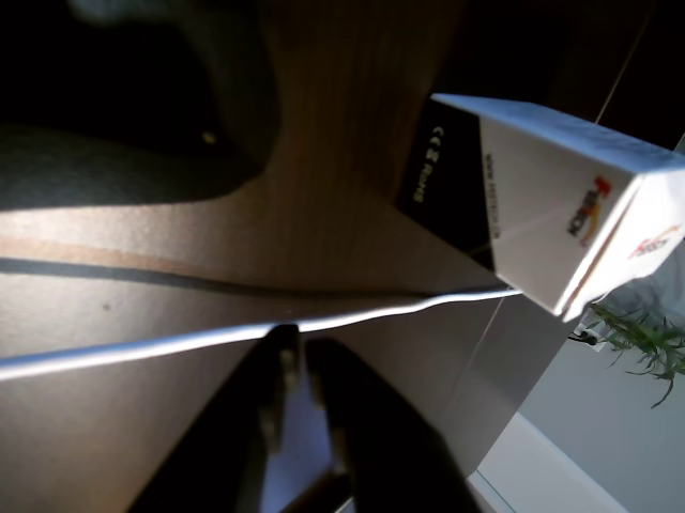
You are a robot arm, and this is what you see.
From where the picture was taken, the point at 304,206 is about 110 mm away.
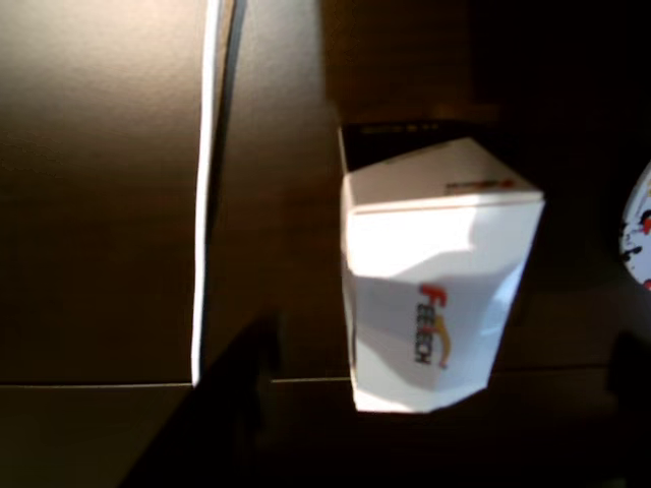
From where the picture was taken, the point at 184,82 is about 106 mm away.
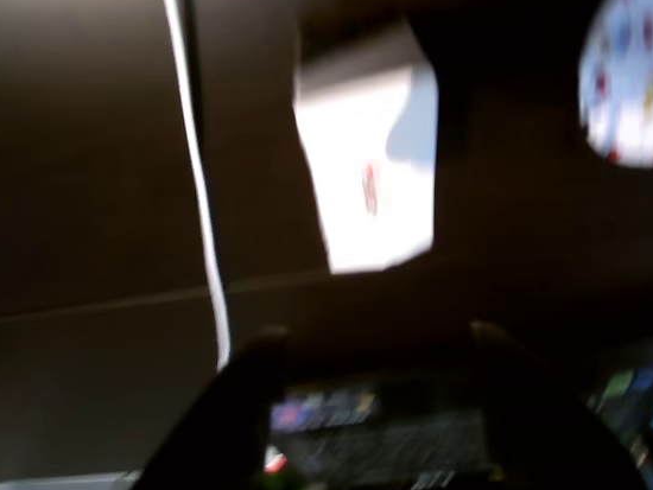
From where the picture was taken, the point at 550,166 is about 186 mm away.
